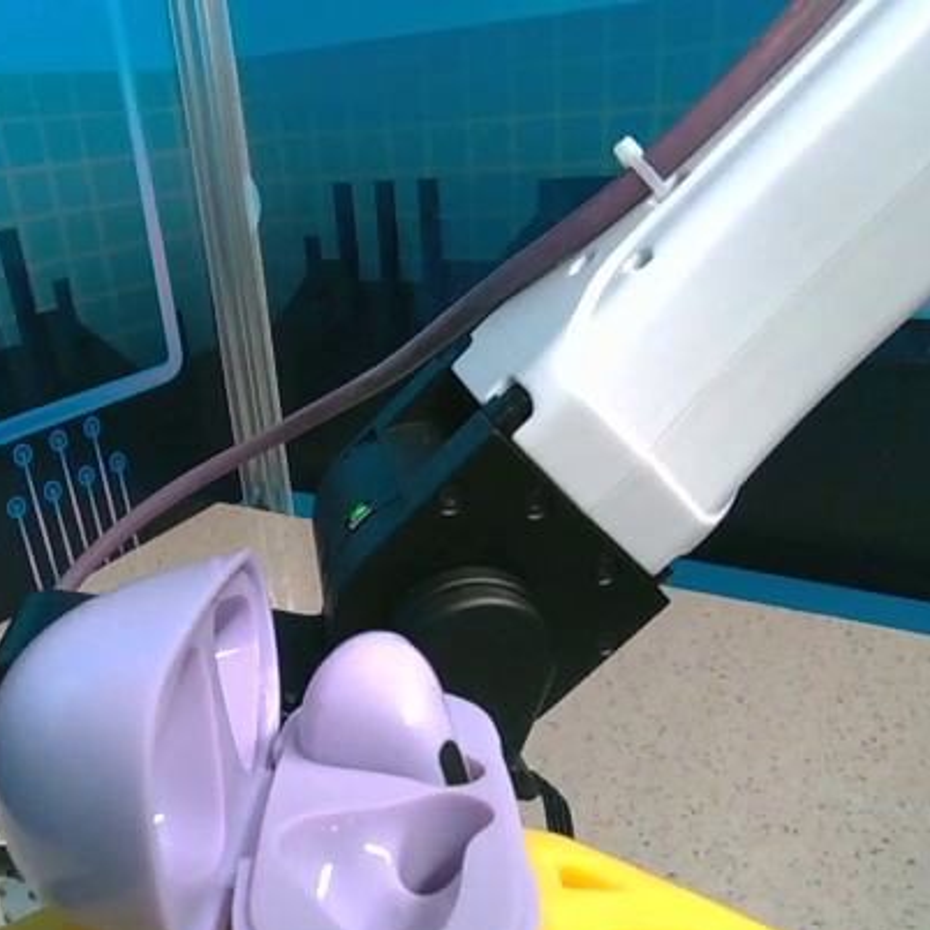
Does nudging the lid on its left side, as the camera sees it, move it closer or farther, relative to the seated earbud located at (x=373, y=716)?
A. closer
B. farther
A. closer
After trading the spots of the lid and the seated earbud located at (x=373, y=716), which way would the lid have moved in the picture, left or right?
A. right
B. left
A. right
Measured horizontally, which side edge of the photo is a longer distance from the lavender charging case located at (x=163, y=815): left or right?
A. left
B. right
B. right
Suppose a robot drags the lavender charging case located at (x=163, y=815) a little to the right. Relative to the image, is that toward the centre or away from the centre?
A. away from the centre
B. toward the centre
B. toward the centre
